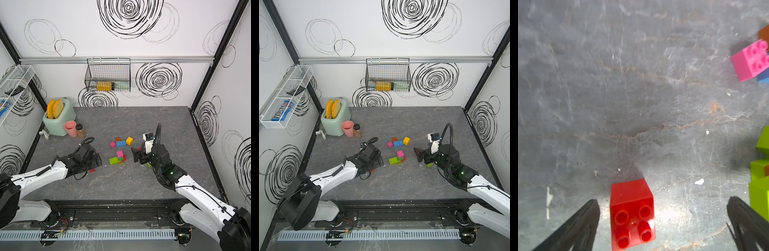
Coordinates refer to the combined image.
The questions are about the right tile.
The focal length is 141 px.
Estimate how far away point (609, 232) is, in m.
0.133
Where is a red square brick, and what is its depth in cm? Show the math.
Location: (633, 214)
Edges: (610, 216), (654, 213)
Apparent span = √((654 - 610)² + (216 - 213)²) = 44 px
True span ≈ 3.1 cm
Depth = focal length · true span / apparent span = 141 · 3.1 / 44 = 9.9 cm
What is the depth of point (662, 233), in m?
0.148
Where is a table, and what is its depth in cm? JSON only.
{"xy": [570, 108], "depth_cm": 12.3}
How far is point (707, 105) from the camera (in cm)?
16.4
